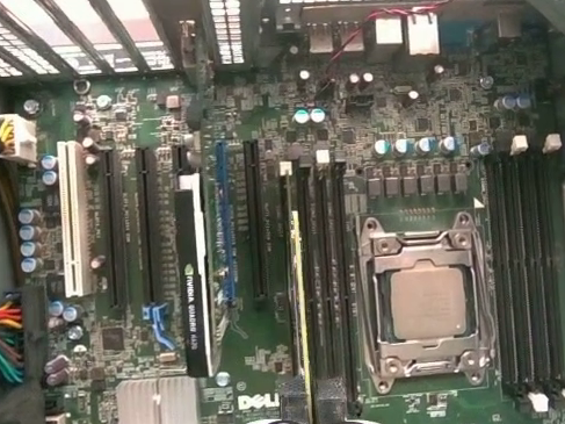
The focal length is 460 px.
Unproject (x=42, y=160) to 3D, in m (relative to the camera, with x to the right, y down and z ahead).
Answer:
(-0.136, -0.029, 0.259)

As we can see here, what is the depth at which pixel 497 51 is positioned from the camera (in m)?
0.281

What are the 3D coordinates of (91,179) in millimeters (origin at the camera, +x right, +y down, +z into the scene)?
(-110, -19, 264)

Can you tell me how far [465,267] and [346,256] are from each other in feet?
0.234

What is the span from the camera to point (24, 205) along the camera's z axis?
0.854ft

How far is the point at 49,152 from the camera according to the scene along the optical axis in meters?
0.264

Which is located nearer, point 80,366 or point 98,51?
point 98,51

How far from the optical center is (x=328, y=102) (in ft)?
0.902

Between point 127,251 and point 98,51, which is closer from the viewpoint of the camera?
point 98,51

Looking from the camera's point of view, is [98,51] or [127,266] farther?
[127,266]

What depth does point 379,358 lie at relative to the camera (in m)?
0.264

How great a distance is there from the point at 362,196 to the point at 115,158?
14.4 centimetres

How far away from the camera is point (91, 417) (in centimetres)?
25.9

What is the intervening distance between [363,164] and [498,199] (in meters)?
0.084

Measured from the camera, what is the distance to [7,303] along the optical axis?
234 millimetres

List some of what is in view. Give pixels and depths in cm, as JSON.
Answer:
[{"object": "CPU socket", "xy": [421, 303], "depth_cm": 26.5}, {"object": "wide black card", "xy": [190, 287], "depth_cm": 19.7}]

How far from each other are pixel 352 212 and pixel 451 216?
60mm

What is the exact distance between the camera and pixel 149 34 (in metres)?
0.220
